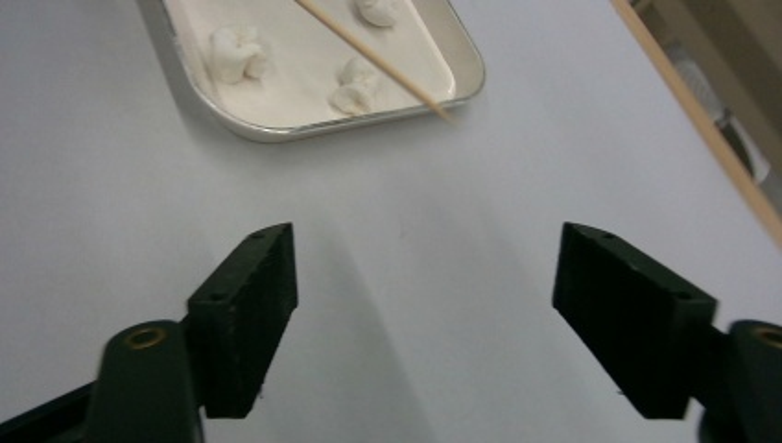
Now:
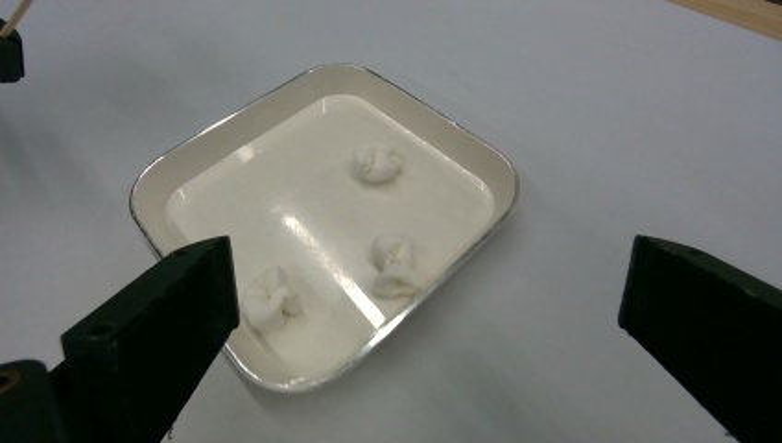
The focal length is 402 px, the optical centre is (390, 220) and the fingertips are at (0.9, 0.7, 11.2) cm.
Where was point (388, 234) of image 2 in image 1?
[365, 61]
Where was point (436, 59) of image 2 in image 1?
out of view
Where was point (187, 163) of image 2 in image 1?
out of view
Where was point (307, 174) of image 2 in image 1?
out of view
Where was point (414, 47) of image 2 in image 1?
out of view
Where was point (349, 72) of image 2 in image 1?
out of view
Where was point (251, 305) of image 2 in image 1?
[221, 39]
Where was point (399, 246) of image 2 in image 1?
[371, 73]
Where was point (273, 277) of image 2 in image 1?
[252, 31]
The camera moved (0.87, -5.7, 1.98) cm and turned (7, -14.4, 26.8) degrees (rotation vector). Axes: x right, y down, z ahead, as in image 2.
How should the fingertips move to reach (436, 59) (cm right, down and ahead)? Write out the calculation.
Match in image 1: out of view, so can't triangulate
Depth by eye ≈ 27.3 cm
Right of the camera = (x - centre x) · depth / focal length = (436 - 390) · 27.3 / 402 = 3.1 cm
Down from the camera = (y - centre y) · depth / focal length = (59 - 220) · 27.3 / 402 = -10.9 cm
Offset = (right, down, depth) - fingertips = (3.1, -10.9, 27.3) - (0.9, 0.7, 11.2) = (2.2, -11.6, 16.1) cm
Between the fingers? no
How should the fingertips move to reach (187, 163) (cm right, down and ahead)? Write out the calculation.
Match in image 1: out of view, so can't triangulate
Depth by eye ≈ 21.4 cm
Right of the camera = (x - centre x) · depth / focal length = (187 - 390) · 21.4 / 402 = -10.8 cm
Down from the camera = (y - centre y) · depth / focal length = (163 - 220) · 21.4 / 402 = -3.0 cm
Offset = (right, down, depth) - fingertips = (-10.8, -3.0, 21.4) - (0.9, 0.7, 11.2) = (-11.7, -3.7, 10.2) cm
Between the fingers? no
